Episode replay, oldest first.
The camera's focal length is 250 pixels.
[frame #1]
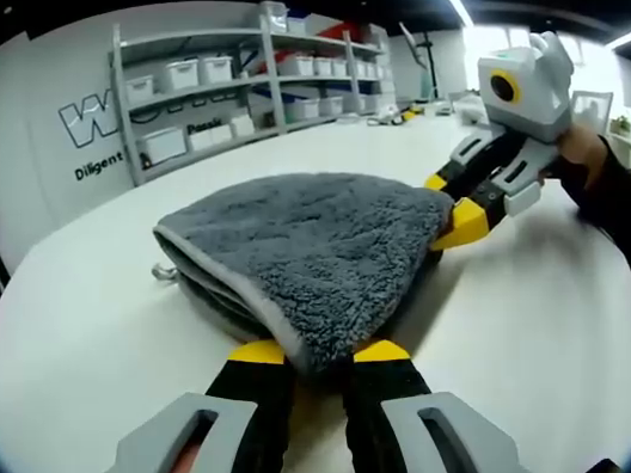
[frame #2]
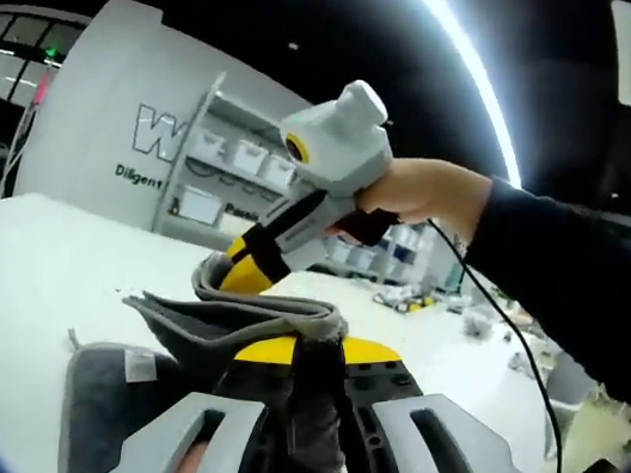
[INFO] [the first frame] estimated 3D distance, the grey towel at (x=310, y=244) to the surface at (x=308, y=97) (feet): 13.4
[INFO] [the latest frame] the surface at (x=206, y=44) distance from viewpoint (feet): 6.9
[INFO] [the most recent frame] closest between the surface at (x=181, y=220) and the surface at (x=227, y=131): surface at (x=181, y=220)
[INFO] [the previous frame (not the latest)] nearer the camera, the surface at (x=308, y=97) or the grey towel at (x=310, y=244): grey towel at (x=310, y=244)
